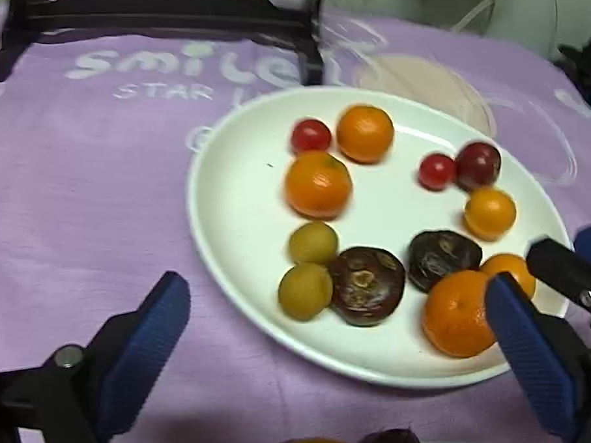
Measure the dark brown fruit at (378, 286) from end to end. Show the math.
Real size ~ 3.6 cm
Edges: (333, 286), (404, 286)
Size in pixels = 404 - 333 = 71 px
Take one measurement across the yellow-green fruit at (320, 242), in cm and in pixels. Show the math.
Real size ~ 2.7 cm
Edges: (288, 242), (338, 242)
Size in pixels = 338 - 288 = 50 px
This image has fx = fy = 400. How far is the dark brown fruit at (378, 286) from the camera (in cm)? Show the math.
Distance from the camera = focal length * real size / size in pixels = 400 * 3.6 / 71 = 20.3 cm
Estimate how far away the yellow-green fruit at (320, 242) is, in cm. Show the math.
Distance from the camera = focal length * real size / size in pixels = 400 * 2.7 / 50 = 21.6 cm
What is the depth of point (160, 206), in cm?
23.6
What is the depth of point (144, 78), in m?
0.333
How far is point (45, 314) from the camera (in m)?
0.158
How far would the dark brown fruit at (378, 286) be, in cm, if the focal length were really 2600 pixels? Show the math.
Distance from the camera = focal length * real size / size in pixels = 2600 * 3.6 / 71 = 131.8 cm
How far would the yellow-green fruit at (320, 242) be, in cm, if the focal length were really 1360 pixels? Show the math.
Distance from the camera = focal length * real size / size in pixels = 1360 * 2.7 / 50 = 73.4 cm
